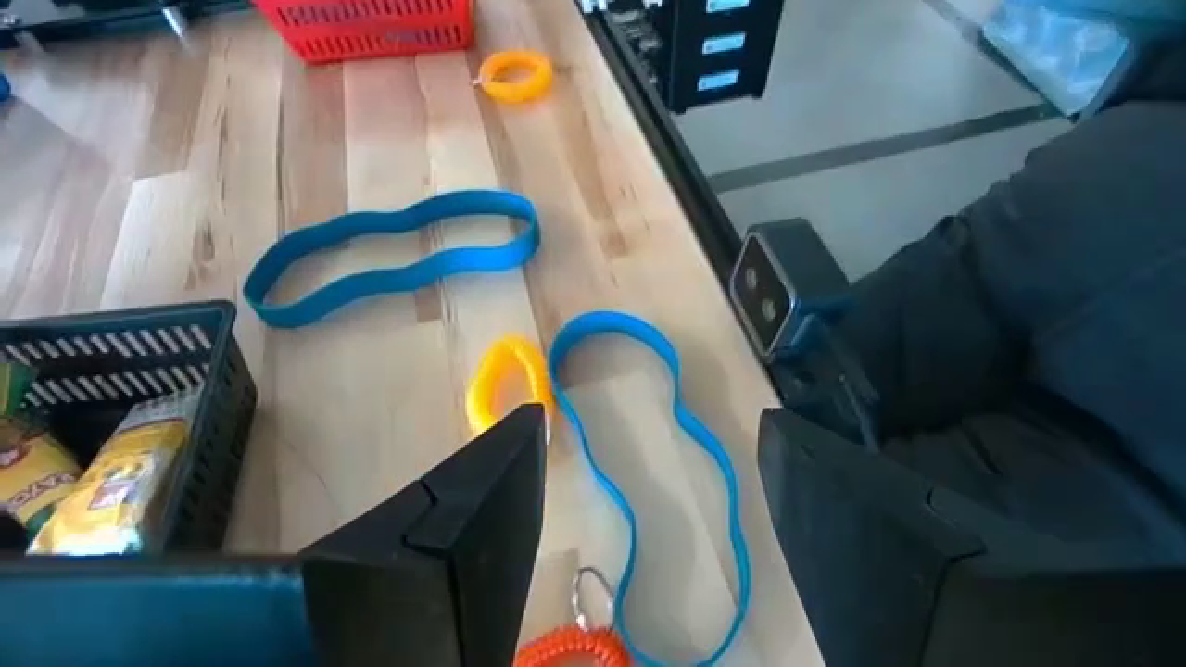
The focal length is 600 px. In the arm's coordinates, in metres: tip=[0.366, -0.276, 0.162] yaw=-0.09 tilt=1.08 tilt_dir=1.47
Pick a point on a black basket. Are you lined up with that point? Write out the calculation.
Black basket: at (117, 358)
Going straight down, the gripper lands at: (618, 646)
Error right in the image ≈ -0.211 m
Error up in the image ≈ 0.102 m
Image right, in the arm's axes = (cos(yaw), sin(yaw)) = (cos(-0.09), sin(-0.09)) = (0.996, -0.090)
Image up, in the arm's axes = (-sin(yaw), cos(yaw)) = (0.090, 0.996)
Move = error right × image right + error up × image up = -0.211 × (0.996, -0.090) + 0.102 × (0.090, 0.996) = (-0.201, 0.121) m
New position = tip + move = (0.366, -0.276) + (-0.201, 0.121) = (0.165, -0.155) m
Distance to move = √((-0.201)² + 0.121²) = 0.235 m
Lined up (within 0.02 m)? 0.235 ≥ 0.02, so no
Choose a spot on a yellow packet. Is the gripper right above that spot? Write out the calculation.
Yellow packet: at (100, 521)
Going straight down, the gripper lands at: (618, 646)
Error right in the image ≈ -0.165 m
Error up in the image ≈ 0.024 m
Image right, in the arm's axes = (cos(yaw), sin(yaw)) = (cos(-0.09), sin(-0.09)) = (0.996, -0.090)
Image up, in the arm's axes = (-sin(yaw), cos(yaw)) = (0.090, 0.996)
Move = error right × image right + error up × image up = -0.165 × (0.996, -0.090) + 0.024 × (0.090, 0.996) = (-0.162, 0.039) m
New position = tip + move = (0.366, -0.276) + (-0.162, 0.039) = (0.204, -0.237) m
Distance to move = √((-0.162)² + 0.039²) = 0.167 m
Lined up (within 0.02 m)? 0.167 ≥ 0.02, so no
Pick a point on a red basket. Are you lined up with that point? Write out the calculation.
Red basket: at (330, 34)
Going straight down, the gripper lands at: (618, 646)
Error right in the image ≈ -0.195 m
Error up in the image ≈ 0.378 m
Image right, in the arm's axes = (cos(yaw), sin(yaw)) = (cos(-0.09), sin(-0.09)) = (0.996, -0.090)
Image up, in the arm's axes = (-sin(yaw), cos(yaw)) = (0.090, 0.996)
Move = error right × image right + error up × image up = -0.195 × (0.996, -0.090) + 0.378 × (0.090, 0.996) = (-0.160, 0.394) m
New position = tip + move = (0.366, -0.276) + (-0.160, 0.394) = (0.206, 0.118) m
Distance to move = √((-0.160)² + 0.394²) = 0.425 m
Lined up (within 0.02 m)? 0.425 ≥ 0.02, so no
